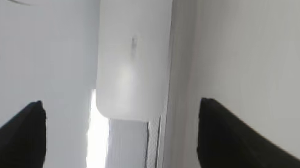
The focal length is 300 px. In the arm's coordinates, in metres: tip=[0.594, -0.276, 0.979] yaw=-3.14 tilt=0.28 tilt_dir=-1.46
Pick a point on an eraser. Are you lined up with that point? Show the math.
Eraser: at (134, 46)
Where the gripper would land: (122, 62)
Error right in the picture ≈ 0.011 m
Error up in the picture ≈ 0.015 m
Picture right, in the arm's axes = (cos(yaw), sin(yaw)) = (cos(-3.14), sin(-3.14)) = (-1.000, -0.002)
Picture up, in the arm's axes = (-sin(yaw), cos(yaw)) = (0.002, -1.000)
Move = error right · picture right + error up · picture up = 0.011 · (-1.000, -0.002) + 0.015 · (0.002, -1.000) = (-0.011, -0.015) m
Goal = tip + move = (0.594, -0.276) + (-0.011, -0.015) = (0.583, -0.291) m
Length of the move = √((-0.011)² + (-0.015)²) = 0.019 m
Lined up (within 0.02 m)? 0.019 < 0.02, so yes
